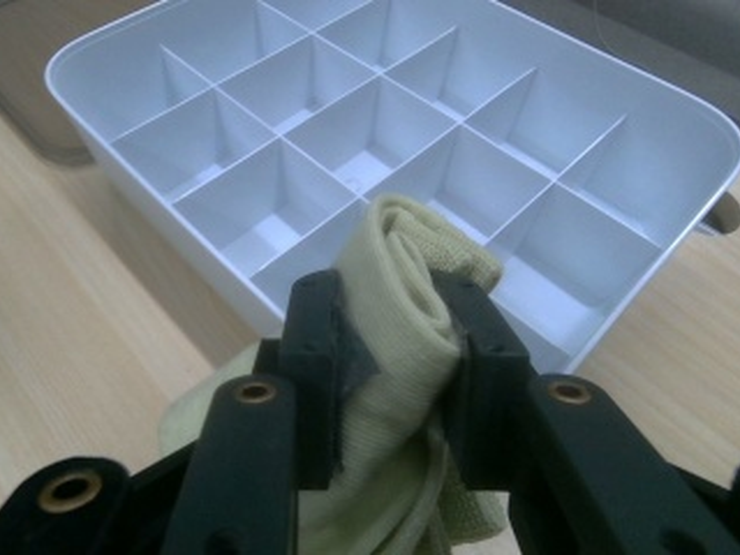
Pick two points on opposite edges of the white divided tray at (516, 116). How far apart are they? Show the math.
True span ≈ 31.5 cm
Opposite edges: (79, 128), (705, 211)
Span in pixels = √((705 − 79)² + (211 − 128)²) = 631 px
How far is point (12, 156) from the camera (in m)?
0.346
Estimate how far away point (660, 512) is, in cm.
4.8
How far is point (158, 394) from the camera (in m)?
0.257
